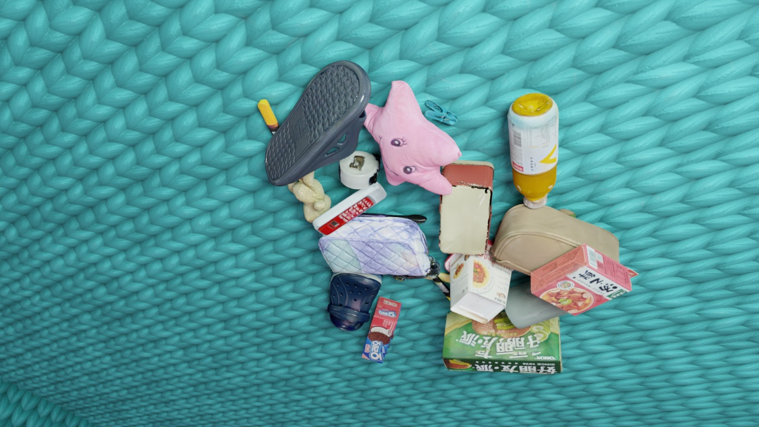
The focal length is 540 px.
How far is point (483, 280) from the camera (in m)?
0.94
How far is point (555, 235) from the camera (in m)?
0.87
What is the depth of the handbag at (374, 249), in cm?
101.9
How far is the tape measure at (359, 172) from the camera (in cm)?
88.9
